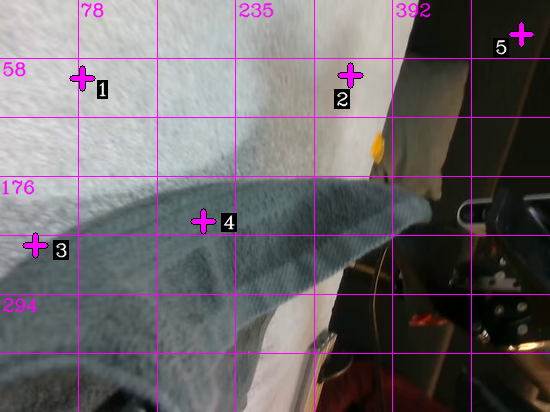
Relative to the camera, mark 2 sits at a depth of 49.3 cm.
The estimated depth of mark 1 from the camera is 17.2 cm.
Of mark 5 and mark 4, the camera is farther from mark 5.
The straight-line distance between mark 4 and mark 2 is 34.9 cm.
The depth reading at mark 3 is 17.5 cm.
